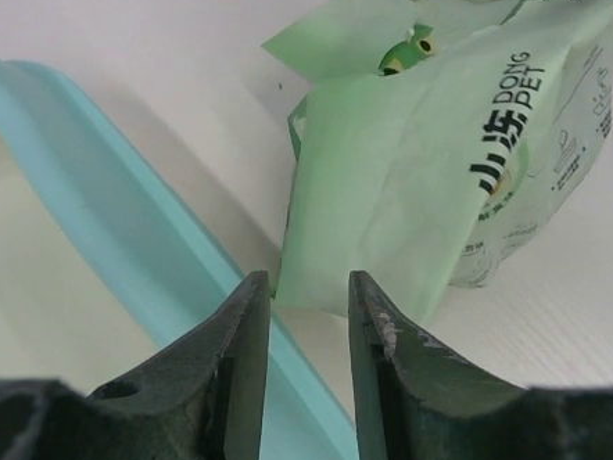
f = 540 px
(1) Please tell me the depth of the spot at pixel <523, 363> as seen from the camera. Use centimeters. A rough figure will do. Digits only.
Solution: 34
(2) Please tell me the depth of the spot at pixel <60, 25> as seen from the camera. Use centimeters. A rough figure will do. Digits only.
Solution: 48
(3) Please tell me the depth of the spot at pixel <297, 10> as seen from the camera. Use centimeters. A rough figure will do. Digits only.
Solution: 45
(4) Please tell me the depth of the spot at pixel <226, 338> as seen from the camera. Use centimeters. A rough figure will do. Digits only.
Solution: 10
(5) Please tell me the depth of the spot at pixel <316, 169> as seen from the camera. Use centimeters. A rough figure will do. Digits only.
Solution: 21
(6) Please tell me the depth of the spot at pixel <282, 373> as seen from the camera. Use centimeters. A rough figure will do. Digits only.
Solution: 27
